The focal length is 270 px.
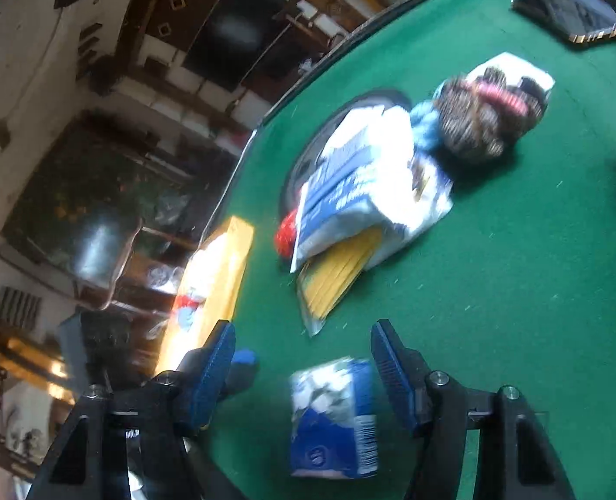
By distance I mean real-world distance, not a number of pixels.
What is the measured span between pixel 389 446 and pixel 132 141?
3900 millimetres

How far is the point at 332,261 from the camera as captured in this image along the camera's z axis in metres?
0.169

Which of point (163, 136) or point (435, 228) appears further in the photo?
point (163, 136)

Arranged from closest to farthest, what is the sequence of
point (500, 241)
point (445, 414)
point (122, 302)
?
point (445, 414), point (500, 241), point (122, 302)

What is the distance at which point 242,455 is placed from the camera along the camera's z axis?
0.180m

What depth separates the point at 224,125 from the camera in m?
2.872

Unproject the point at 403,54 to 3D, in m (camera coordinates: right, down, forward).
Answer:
(0.130, -0.266, 0.274)

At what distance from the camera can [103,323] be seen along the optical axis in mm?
157

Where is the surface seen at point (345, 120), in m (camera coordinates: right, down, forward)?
(0.045, -0.152, 0.287)

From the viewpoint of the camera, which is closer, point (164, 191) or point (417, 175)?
point (417, 175)

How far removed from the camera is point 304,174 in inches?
12.82

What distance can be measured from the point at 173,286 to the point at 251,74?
230.0 cm

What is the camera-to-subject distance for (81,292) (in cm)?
211.2

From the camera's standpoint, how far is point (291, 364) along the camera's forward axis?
19.4cm

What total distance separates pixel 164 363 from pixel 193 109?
10.276 feet

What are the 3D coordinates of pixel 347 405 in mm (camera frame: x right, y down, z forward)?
(20, 76, 115)

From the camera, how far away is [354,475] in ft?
0.304

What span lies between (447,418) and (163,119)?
370.1cm

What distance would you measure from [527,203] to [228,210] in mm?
539

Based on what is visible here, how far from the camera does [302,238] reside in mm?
179

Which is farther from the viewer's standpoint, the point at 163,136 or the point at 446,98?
the point at 163,136

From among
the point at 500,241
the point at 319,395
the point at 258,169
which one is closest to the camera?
the point at 500,241

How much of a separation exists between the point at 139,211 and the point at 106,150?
3.326ft
